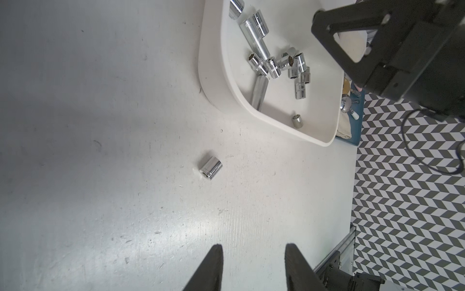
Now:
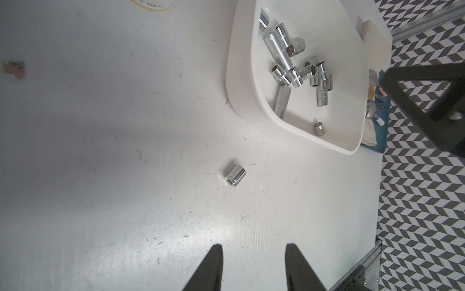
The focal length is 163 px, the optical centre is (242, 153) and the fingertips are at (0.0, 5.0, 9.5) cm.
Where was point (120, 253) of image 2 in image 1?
[80, 255]
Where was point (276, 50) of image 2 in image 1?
[253, 38]
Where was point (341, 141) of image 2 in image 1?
[317, 133]
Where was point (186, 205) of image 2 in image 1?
[157, 200]
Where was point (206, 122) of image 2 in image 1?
[178, 112]
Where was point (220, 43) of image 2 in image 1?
[191, 26]
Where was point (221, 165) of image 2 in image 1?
[196, 158]
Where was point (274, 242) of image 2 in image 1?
[254, 234]
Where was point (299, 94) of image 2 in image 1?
[277, 86]
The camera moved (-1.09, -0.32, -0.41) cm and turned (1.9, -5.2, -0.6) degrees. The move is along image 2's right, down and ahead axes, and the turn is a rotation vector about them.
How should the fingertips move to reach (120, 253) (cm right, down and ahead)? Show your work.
In image 1: (80, 255)
Lens distortion: small
Without the rotation = (80, 255) rotated by (-1.9, 5.2, 0.6) degrees = (103, 252)
Shift in x = 103 - 120 = -17 px
Pixels from centre = 103 - 242 = -139 px
Depth = (focal length · move right - pixels from centre · move ahead) / shift = (163 · (-1.09) - (-139) · (-0.41)) / (-17) = (-177.67 - 56.99) / (-17) = -234.66 / (-17) = 13.8 cm
Right of the camera ≈ -10.4 cm
Down from the camera ≈ 8.0 cm
From the fingertips = (right, down, depth) - fingertips = (-10.4, 8.0, 13.8) - (0.0, 5.0, 9.5) = (-10.4, 3.0, 4.3) cm
Is that point where the fingertips would close? no
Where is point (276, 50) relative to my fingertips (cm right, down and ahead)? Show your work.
In image 1: (253, 38)
Lens distortion: small
Without the rotation = (253, 38) rotated by (-1.9, 5.2, 0.6) degrees = (269, 45)
Shift in x = 269 - 276 = -7 px, too small to triangulate
Depth by eye ≈ 22.9 cm
Right of the camera ≈ 4.8 cm
Down from the camera ≈ -13.5 cm
From the fingertips = (right, down, depth) - fingertips = (4.8, -13.5, 22.9) - (0.0, 5.0, 9.5) = (4.8, -18.5, 13.4) cm
Is that point where the fingertips would close? no
